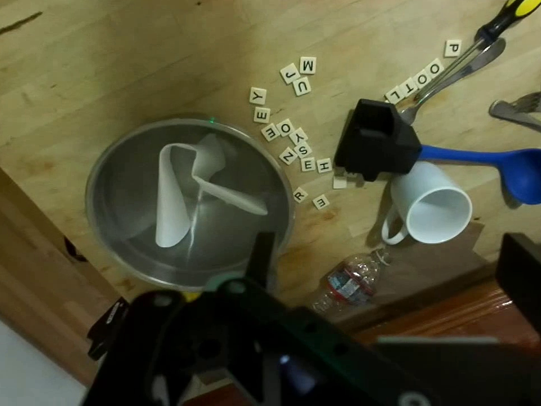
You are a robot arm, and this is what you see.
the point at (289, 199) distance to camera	0.44 m.
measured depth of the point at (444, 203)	0.52 m.
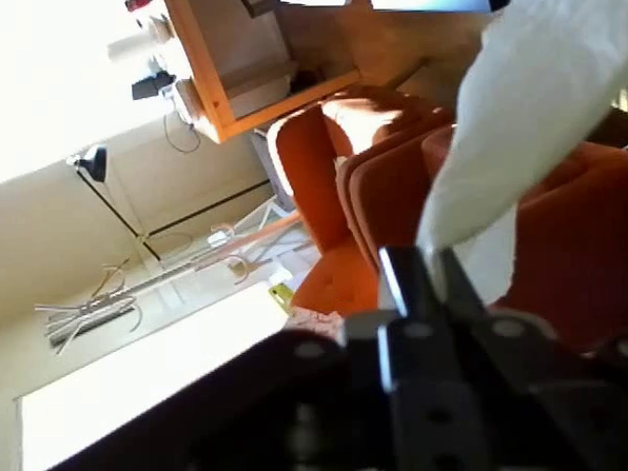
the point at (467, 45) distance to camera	2.71 m.
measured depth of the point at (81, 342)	3.94 m.
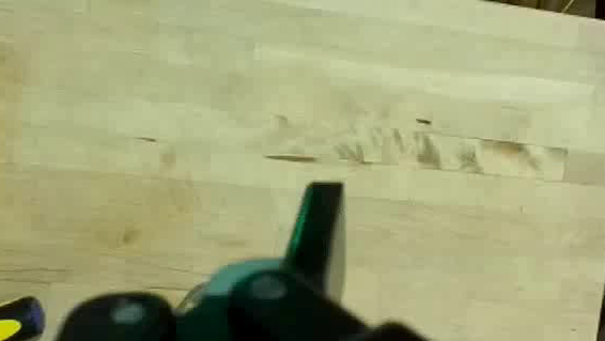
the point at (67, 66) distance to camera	0.48 m.
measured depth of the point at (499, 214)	0.53 m.
